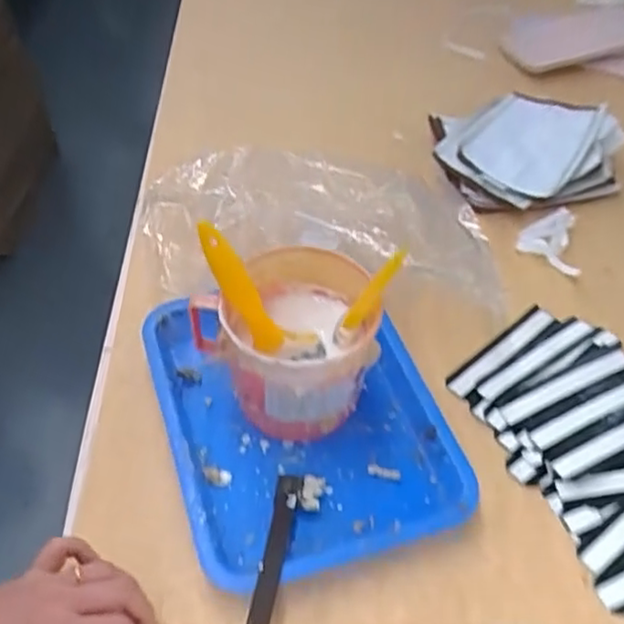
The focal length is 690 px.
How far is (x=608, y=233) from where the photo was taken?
75.4 centimetres

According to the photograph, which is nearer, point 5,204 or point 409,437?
point 409,437

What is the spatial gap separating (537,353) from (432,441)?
0.145 meters

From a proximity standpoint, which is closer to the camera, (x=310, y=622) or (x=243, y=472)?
(x=310, y=622)

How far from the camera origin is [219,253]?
1.690 ft

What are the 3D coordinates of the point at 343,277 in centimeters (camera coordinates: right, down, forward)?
(2.6, -2.9, 56.9)

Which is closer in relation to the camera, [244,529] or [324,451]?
[244,529]

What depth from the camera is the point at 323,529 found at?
1.765 ft

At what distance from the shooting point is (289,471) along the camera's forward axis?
1.867 feet

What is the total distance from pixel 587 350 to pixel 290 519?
12.51 inches

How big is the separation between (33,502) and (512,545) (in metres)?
1.229

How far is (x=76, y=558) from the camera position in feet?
1.562

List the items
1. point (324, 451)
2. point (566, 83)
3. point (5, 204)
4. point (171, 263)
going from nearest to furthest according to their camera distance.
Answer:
point (324, 451) → point (171, 263) → point (566, 83) → point (5, 204)

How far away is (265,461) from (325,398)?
0.285ft

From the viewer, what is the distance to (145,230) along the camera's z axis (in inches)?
25.85

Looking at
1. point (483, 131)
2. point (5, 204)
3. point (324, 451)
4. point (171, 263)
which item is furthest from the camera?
point (5, 204)

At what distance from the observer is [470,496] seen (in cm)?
52.7

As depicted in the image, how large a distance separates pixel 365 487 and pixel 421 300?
0.550 ft

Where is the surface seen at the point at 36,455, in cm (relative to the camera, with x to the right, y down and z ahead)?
(-61.1, 31.8, 149.8)

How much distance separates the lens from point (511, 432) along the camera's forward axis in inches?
23.31

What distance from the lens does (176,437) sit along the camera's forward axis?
1.814 ft

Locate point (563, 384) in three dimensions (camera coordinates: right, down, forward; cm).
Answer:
(22.3, 6.4, 61.5)

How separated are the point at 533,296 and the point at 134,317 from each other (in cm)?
41.1
